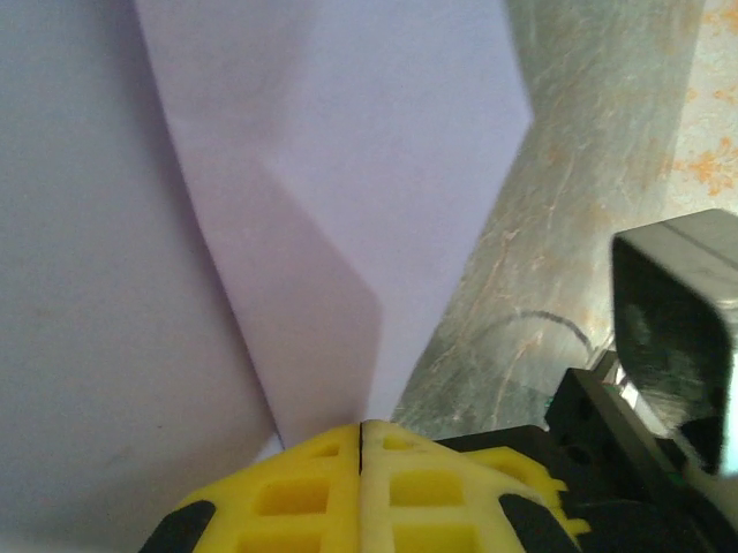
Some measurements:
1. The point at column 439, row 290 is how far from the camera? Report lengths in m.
I'd say 0.140 meters.
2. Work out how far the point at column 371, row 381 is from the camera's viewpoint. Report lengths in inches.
4.8 inches or so.
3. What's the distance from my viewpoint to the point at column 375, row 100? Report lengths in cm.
Looks like 10.0 centimeters.
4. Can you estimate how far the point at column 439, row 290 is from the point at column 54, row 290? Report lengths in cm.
Around 10.3 centimeters.
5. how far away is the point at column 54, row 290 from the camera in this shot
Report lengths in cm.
6.1 centimeters, roughly.
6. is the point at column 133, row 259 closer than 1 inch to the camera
no
